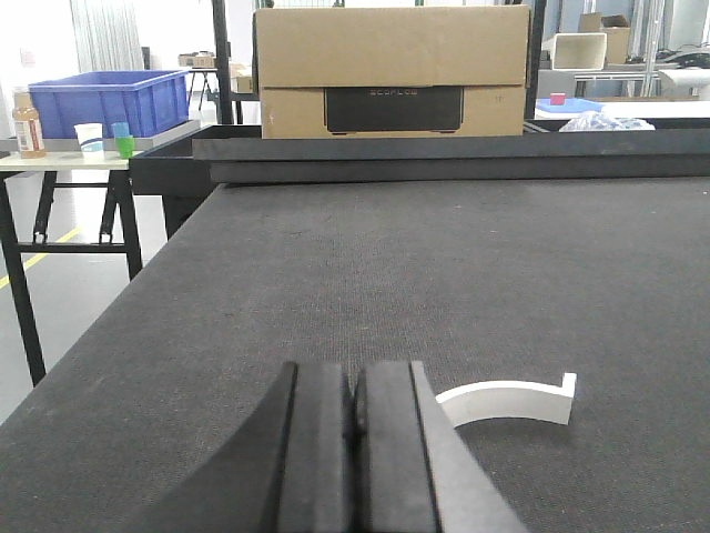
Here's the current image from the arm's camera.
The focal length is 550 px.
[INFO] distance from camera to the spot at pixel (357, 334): 0.465 metres.
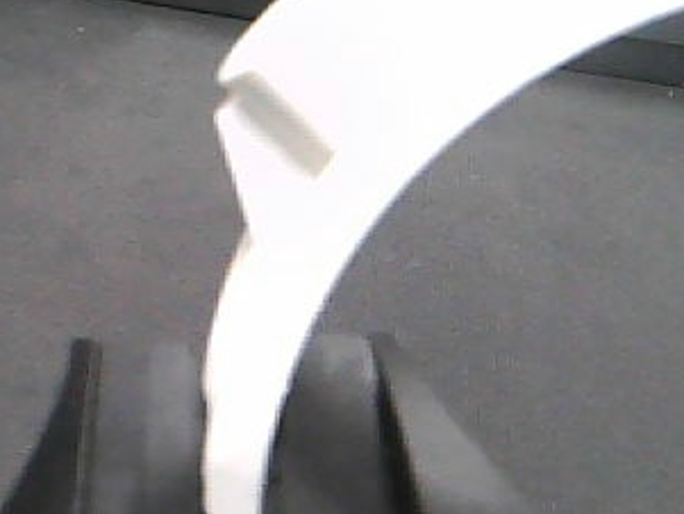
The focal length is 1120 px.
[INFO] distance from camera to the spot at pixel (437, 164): 0.802 metres.
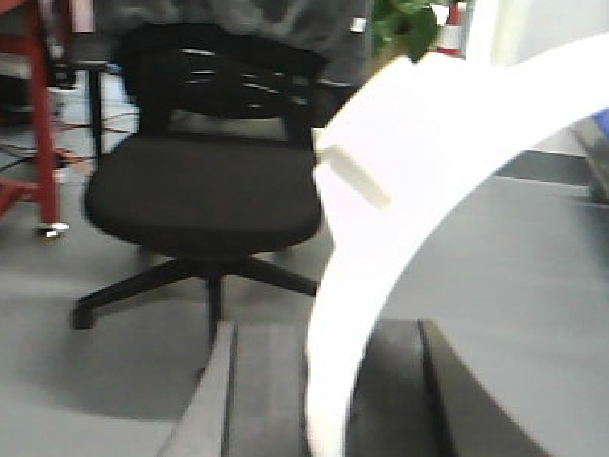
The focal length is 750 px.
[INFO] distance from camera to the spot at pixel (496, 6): 2.616 metres.
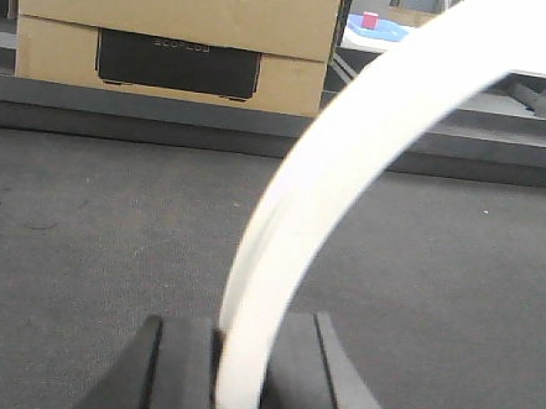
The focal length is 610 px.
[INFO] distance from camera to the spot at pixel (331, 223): 0.093 metres.
